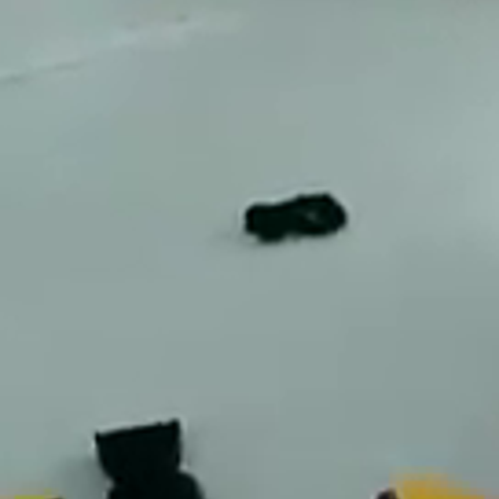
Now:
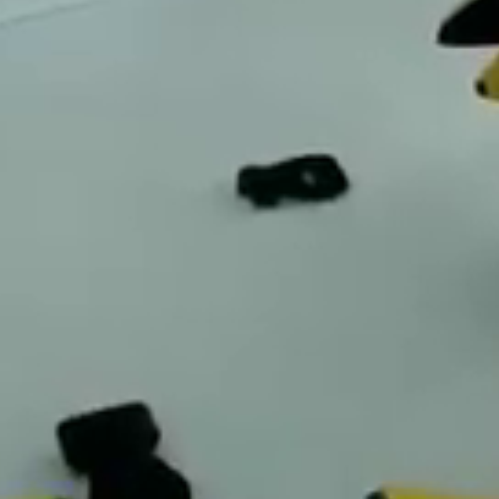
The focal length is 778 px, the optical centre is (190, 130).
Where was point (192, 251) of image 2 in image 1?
[204, 285]
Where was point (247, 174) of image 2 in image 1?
[255, 212]
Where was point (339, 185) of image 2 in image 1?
[338, 221]
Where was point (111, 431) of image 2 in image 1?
[145, 446]
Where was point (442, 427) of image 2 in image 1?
[447, 441]
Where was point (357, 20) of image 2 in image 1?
[364, 66]
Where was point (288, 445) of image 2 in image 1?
[302, 460]
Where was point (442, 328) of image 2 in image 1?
[447, 351]
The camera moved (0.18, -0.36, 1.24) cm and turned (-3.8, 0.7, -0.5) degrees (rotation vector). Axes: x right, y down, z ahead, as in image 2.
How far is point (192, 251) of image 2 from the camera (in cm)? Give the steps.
Same point in image 1: (204, 285)
Lens distortion: small
Corrected for the turn = (204, 285) rotated by (3.8, -0.7, 0.5) degrees = (193, 232)
Parallax in y = 232 − 251 = -19 px
Pixels from centre = 232 − 130 = 102 px
Depth = (focal length × move down − pixels from centre × move ahead) ÷ parallax = (778 × (-0.36) − 102 × 1.24) ÷ (-19) = (-280.08 − 126.48) ÷ (-19) = -406.56 ÷ (-19) = 21.4 cm
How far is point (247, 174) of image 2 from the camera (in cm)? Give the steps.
Same point in image 1: (255, 212)
Lens distortion: small
Corrected for the turn = (255, 212) rotated by (3.8, -0.7, 0.5) degrees = (245, 161)
Parallax in y = 161 − 174 = -13 px
Pixels from centre = 161 − 130 = 31 px
Depth = (focal length × move down − pixels from centre × move ahead) ÷ parallax = (778 × (-0.36) − 31 × 1.24) ÷ (-13) = (-280.08 − 38.44) ÷ (-13) = -318.52 ÷ (-13) = 24.5 cm
